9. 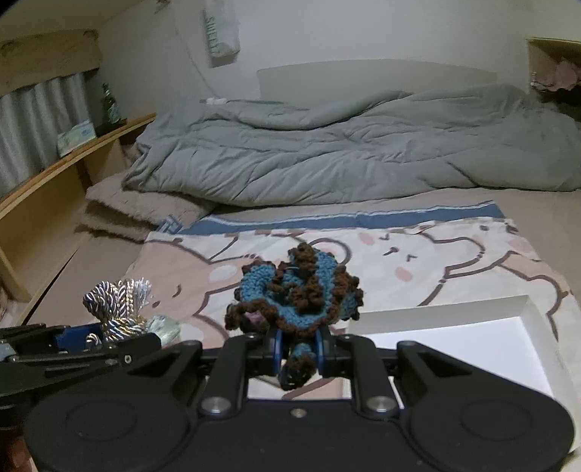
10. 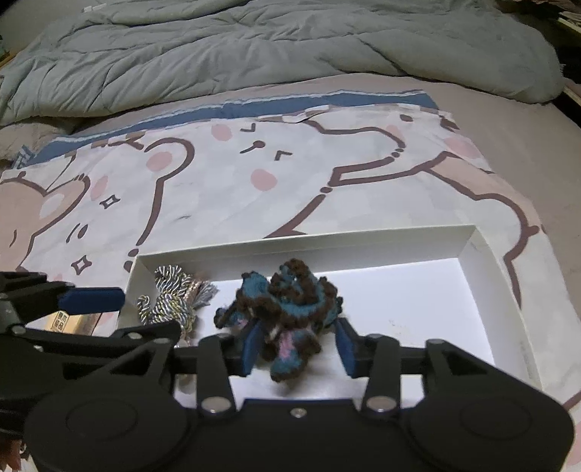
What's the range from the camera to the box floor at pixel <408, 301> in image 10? 22.9 cm
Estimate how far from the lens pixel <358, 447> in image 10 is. 4.1 cm
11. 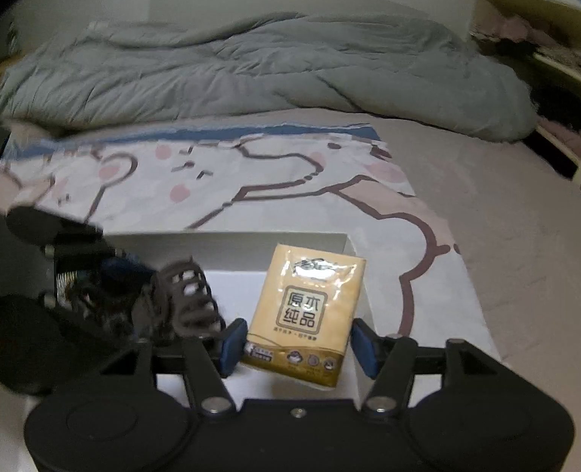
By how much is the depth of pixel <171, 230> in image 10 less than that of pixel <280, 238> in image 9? 34.6 cm
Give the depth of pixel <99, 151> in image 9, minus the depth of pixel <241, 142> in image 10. 60.9 cm
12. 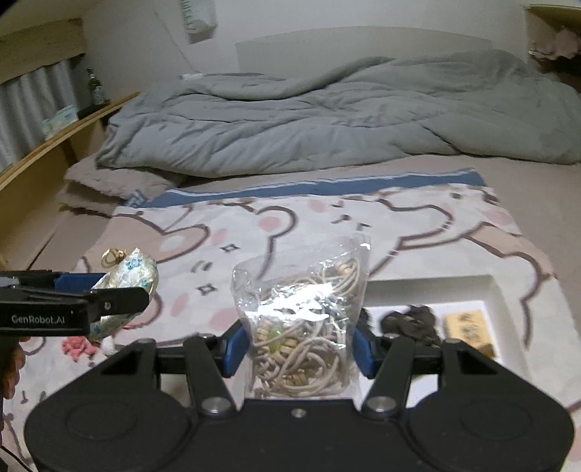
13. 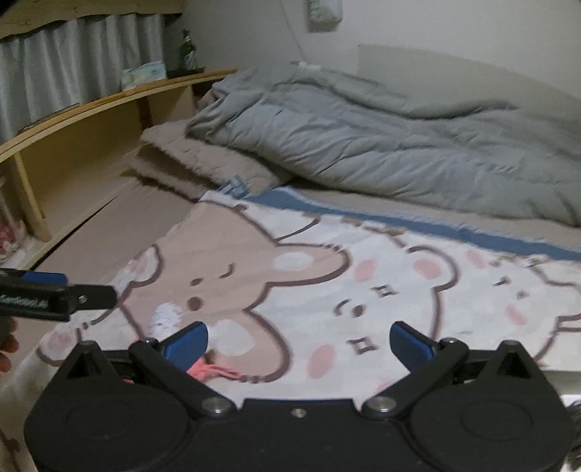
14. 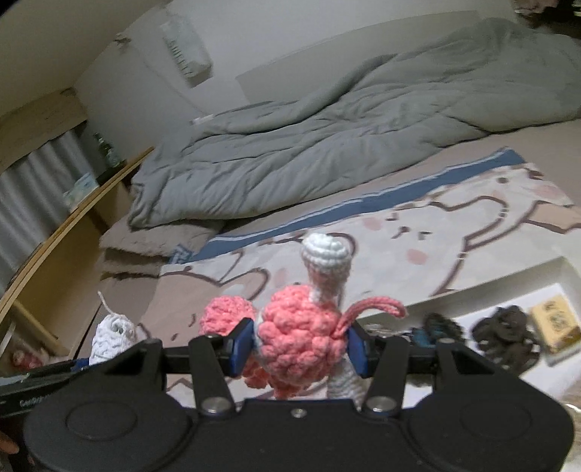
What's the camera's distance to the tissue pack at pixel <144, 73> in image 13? 81.8 cm
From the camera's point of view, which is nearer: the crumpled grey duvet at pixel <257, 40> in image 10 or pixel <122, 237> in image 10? pixel <122, 237> in image 10
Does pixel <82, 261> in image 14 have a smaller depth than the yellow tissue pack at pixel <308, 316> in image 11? no
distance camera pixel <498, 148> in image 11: 61.7 cm
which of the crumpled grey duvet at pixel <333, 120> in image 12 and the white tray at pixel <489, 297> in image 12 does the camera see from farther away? the crumpled grey duvet
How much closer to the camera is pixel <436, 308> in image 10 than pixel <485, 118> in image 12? 42.3 cm
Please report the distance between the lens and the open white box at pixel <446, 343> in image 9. 35.1 cm
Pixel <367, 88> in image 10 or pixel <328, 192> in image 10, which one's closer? pixel <328, 192> in image 10
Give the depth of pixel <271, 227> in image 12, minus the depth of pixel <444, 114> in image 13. -24.8 cm
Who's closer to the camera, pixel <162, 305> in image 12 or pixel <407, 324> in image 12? pixel <407, 324> in image 12
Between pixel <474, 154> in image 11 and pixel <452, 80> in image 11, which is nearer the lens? pixel <474, 154> in image 11
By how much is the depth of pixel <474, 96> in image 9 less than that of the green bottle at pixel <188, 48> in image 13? 17.5 cm
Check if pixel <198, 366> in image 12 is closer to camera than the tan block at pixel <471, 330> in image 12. yes
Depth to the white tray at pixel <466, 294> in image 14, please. 28.8 cm
